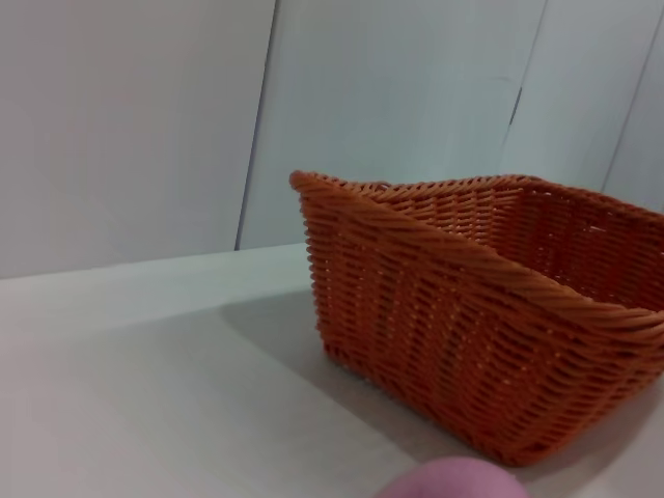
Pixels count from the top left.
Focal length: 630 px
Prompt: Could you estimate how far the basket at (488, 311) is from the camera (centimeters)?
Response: 32.6 centimeters

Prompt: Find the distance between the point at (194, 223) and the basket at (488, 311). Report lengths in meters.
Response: 0.316 meters

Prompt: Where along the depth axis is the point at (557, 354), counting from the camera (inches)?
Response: 12.2 inches

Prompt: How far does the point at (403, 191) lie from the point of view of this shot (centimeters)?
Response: 49.7 centimeters

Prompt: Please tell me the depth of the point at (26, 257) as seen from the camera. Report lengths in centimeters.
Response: 47.2 centimeters

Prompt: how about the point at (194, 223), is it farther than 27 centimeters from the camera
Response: yes

